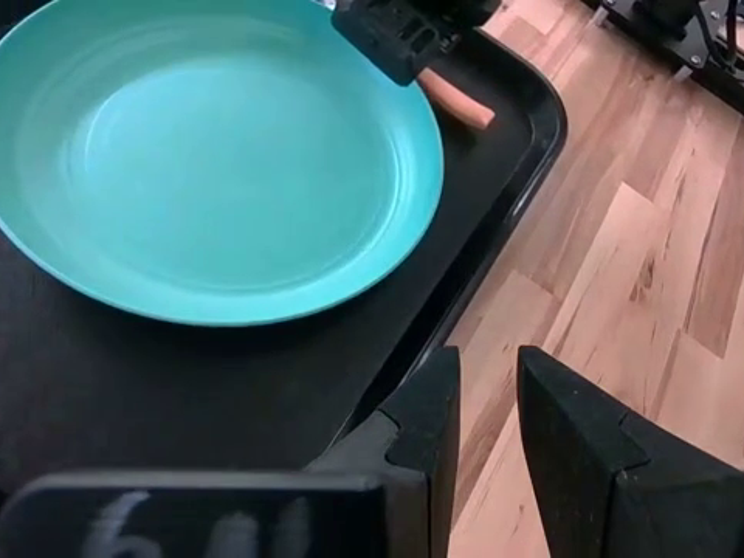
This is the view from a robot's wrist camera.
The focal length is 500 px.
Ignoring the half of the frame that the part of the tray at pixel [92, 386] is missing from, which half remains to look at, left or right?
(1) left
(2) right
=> (1)
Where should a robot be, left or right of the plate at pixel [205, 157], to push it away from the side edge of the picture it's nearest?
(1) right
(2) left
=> (2)
